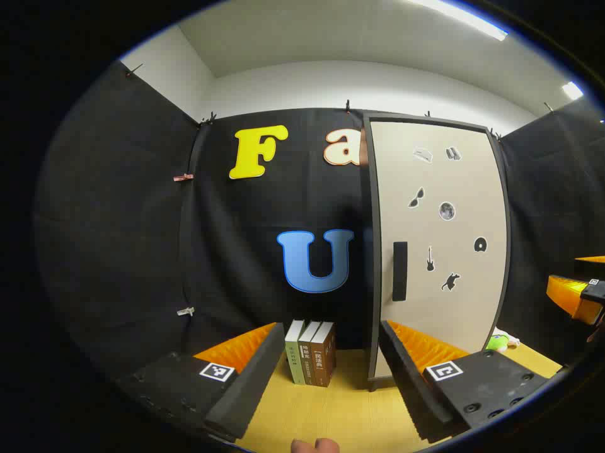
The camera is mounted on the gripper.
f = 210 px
> how much further back is point (x=417, y=99) compared to point (x=446, y=245)
(in centimeters)
Roughly 53.4 centimeters
> Point (x=348, y=162) is how far from the camera? (in centimeters)
Roughly 90.7 centimeters
> How far back from the lens is point (x=412, y=189)? (in centimeters)
Roughly 39.2 centimeters
> How far off is point (x=387, y=215) from whoever took this picture? (in centimeters)
Roughly 40.3 centimeters
> At what distance from the camera does point (x=474, y=287) appear? (in centimeters)
Roughly 33.7 centimeters
> distance from point (x=237, y=246) to point (x=348, y=162)? (in centimeters)
Roughly 67.9 centimeters
> How far does the camera sit from point (x=237, y=246)? (in centimeters)
Roughly 86.0 centimeters
> From point (x=412, y=189), how far is point (x=417, y=99)? (in centimeters)
Roughly 109.8 centimeters
